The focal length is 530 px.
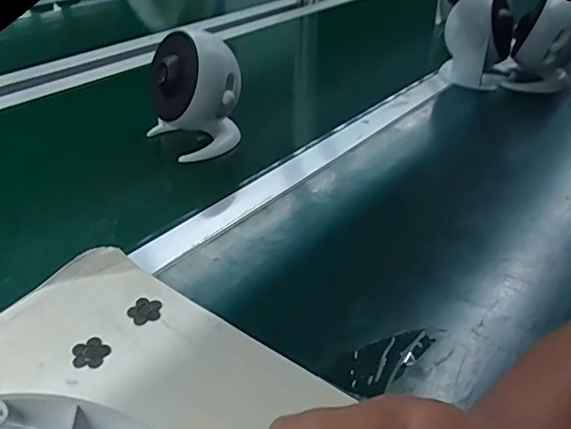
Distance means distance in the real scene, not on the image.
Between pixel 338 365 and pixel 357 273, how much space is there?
9.5 centimetres

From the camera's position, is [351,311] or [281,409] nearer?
[281,409]

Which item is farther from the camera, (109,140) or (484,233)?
(109,140)

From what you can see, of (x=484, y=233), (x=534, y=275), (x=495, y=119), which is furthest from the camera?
(x=495, y=119)

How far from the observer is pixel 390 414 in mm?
168

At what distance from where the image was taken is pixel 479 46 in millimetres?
811

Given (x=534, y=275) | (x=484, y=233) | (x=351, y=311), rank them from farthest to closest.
(x=484, y=233) → (x=534, y=275) → (x=351, y=311)

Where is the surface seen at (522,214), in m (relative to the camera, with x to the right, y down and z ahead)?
(0.245, 0.000, 0.547)

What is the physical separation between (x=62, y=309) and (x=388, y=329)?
0.838ft

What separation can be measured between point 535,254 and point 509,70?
0.471m

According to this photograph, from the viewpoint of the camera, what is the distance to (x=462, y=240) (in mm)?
510

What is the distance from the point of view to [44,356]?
384 millimetres

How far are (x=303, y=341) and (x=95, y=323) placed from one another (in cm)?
16.1

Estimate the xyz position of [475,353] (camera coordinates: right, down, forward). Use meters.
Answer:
(0.141, 0.103, 0.392)

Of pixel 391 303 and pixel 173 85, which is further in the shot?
pixel 173 85

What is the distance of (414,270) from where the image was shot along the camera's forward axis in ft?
1.500

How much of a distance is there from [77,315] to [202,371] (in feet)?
0.370

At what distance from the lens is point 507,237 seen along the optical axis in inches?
20.28

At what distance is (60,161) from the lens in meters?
0.644

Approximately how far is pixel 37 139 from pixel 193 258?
11.57 inches

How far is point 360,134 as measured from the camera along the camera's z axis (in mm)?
700

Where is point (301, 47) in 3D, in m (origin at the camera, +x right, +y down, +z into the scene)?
(0.041, -0.423, 1.340)

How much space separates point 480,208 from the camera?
0.572 metres
